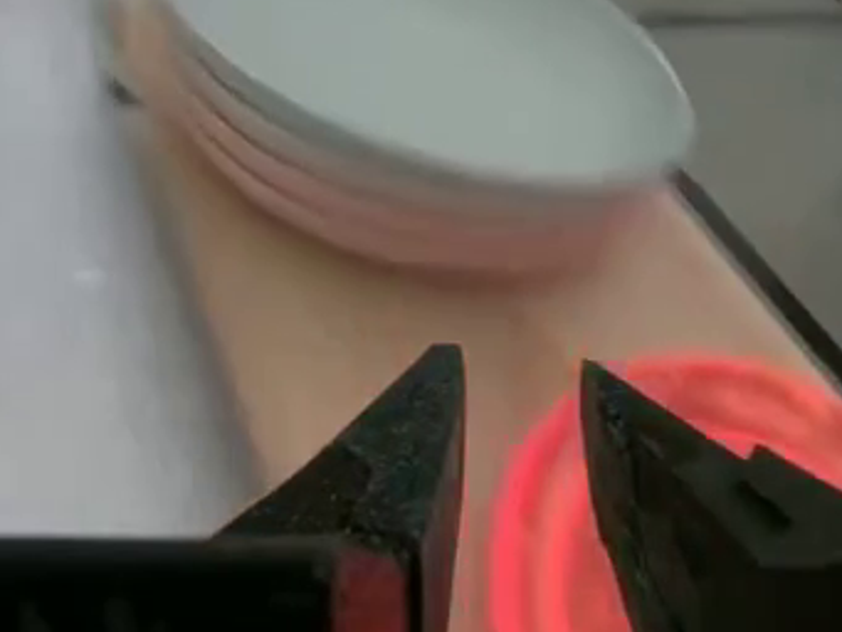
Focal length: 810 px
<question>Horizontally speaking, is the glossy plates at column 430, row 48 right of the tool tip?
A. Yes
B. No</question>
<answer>B.</answer>
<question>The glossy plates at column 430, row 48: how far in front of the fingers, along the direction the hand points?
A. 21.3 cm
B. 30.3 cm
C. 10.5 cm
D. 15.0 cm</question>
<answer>A.</answer>
